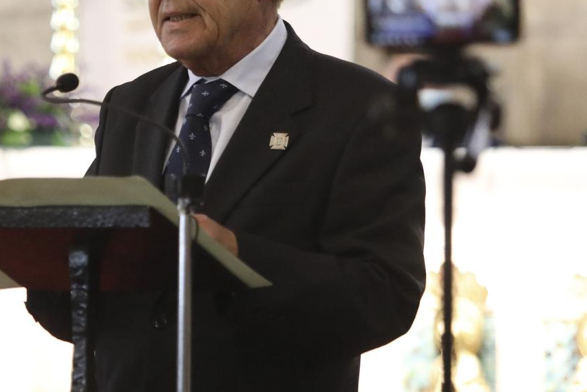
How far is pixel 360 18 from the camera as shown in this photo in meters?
10.9

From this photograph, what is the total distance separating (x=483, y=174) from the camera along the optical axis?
7.69 metres

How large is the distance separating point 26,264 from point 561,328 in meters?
3.03

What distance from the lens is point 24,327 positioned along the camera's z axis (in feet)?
27.1

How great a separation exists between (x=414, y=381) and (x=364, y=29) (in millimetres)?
1757

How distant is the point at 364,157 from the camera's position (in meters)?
4.85

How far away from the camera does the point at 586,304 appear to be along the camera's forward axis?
766 cm

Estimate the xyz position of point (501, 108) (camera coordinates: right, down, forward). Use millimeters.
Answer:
(204, -86, 3851)

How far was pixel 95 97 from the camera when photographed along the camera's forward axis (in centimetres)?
974

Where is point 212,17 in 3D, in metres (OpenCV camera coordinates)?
(-0.10, -0.23, 5.01)

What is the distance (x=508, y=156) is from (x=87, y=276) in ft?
10.5

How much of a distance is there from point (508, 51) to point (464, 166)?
673cm

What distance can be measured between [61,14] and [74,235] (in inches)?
148

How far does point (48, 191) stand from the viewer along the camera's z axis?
4.26m

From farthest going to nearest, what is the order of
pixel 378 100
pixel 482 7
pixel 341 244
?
pixel 482 7 → pixel 341 244 → pixel 378 100

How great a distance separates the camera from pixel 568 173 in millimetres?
7649

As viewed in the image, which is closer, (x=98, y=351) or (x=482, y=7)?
(x=98, y=351)

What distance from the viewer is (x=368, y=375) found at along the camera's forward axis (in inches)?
309

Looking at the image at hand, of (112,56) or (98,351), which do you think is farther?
(112,56)

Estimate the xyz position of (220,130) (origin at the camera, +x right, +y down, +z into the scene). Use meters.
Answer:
(-0.10, -0.09, 5.12)

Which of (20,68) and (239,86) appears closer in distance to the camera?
(239,86)

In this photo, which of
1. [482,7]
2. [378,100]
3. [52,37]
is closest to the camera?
[378,100]

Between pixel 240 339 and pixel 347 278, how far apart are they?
27cm
